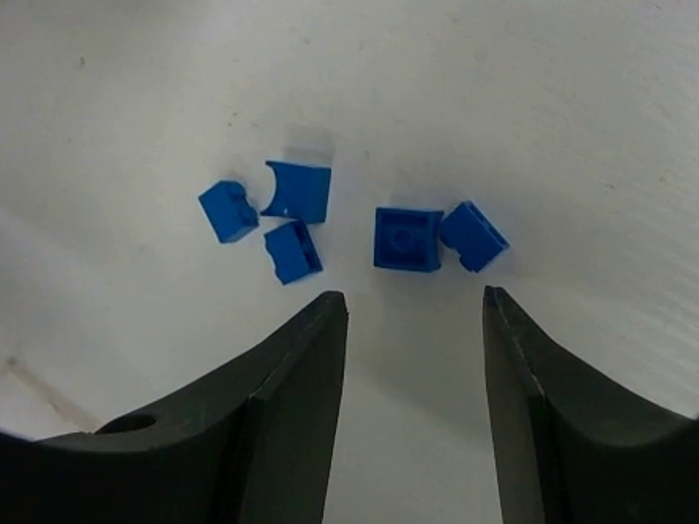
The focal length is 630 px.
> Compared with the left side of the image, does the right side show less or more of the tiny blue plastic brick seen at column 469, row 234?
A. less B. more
B.
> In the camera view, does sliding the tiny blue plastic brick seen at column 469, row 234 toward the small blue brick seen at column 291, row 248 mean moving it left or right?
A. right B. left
B.
